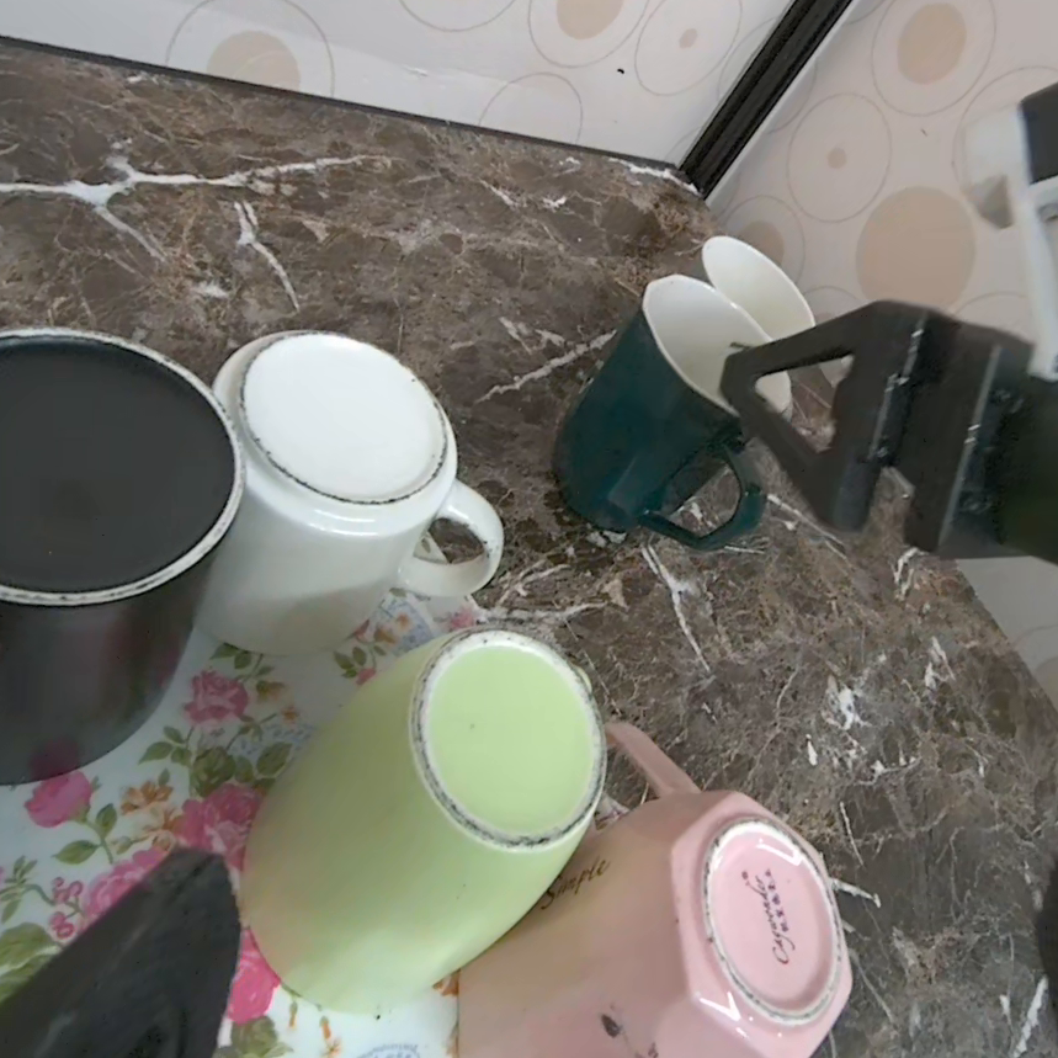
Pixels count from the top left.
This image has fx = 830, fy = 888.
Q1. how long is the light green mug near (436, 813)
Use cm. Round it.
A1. 12 cm, roughly.

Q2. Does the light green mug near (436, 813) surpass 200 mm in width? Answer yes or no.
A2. No.

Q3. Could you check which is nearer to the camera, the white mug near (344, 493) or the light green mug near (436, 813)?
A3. The light green mug, it seems.

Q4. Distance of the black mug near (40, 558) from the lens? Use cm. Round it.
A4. Its depth is about 19 cm.

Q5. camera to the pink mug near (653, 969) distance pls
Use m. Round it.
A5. Maybe 0.21 m.

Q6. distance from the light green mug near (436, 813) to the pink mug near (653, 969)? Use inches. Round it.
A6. Best guess: 3 in.

